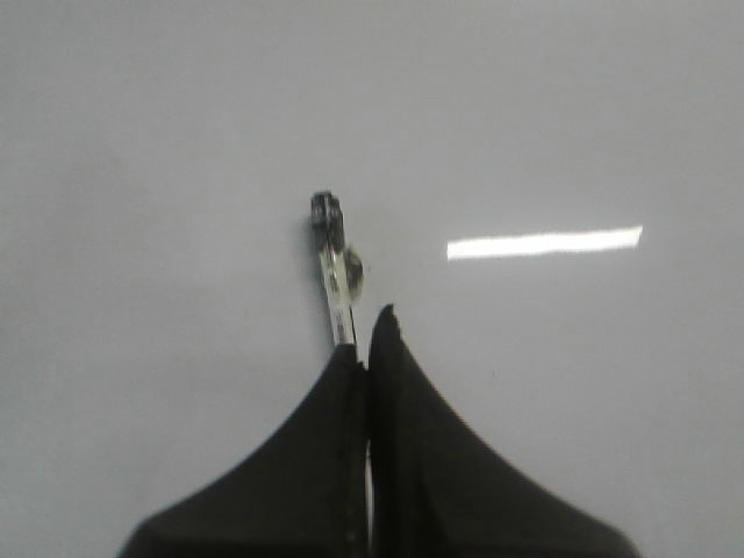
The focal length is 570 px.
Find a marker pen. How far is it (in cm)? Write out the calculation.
Position in the image: (336, 270)
Opposite edges: (323, 192), (355, 340)
Apparent size = √((355 − 323)² + (340 − 192)²) = 151 px
Actual size ≈ 10.1 cm
Depth = focal length × actual size ÷ apparent size = 570 × 10.1 ÷ 151 = 38.1 cm
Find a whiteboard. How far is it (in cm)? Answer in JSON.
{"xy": [163, 151], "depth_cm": 41.5}
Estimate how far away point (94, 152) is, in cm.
41.9
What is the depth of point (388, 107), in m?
0.40
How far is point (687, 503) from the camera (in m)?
0.38
